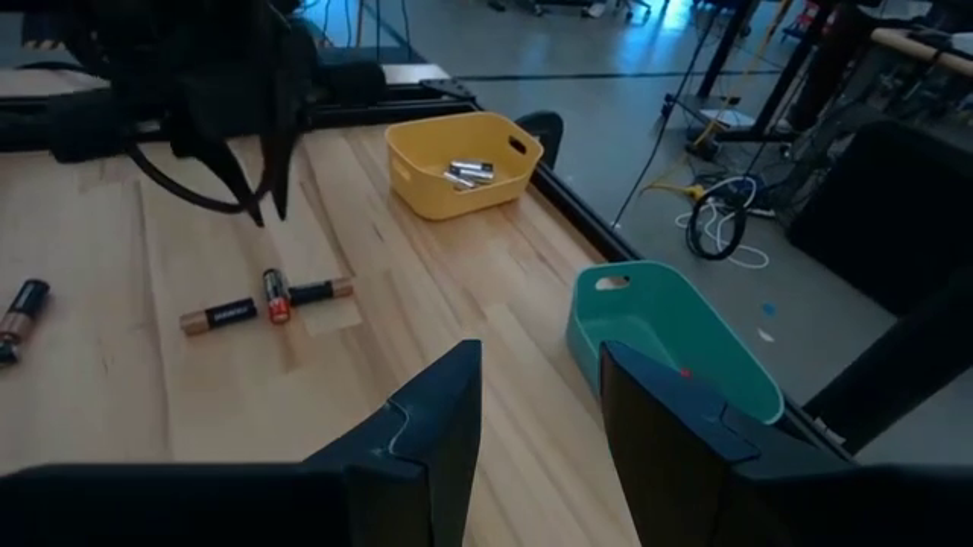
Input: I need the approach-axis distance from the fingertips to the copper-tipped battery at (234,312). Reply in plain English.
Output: I'd say 0.226 meters.
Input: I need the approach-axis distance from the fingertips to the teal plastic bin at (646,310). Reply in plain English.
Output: I'd say 0.296 meters.
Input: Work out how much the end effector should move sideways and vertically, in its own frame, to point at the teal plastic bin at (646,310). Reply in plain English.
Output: The in-plane displacement from the gripper axis to the teal plastic bin at (646,310) amounts to 0.124 meters right and 0.122 meters down.
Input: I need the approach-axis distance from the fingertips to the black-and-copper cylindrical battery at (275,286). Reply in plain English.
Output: I'd say 0.254 meters.
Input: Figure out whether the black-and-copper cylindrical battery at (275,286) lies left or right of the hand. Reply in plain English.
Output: Pretty sure it's left.
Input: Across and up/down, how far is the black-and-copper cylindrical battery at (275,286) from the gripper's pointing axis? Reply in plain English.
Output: You'd move 0.175 meters left and 0.083 meters down.
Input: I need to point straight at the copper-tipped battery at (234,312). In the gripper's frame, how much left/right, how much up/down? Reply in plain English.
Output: It's 0.195 meters left and 0.092 meters down in the gripper's frame.
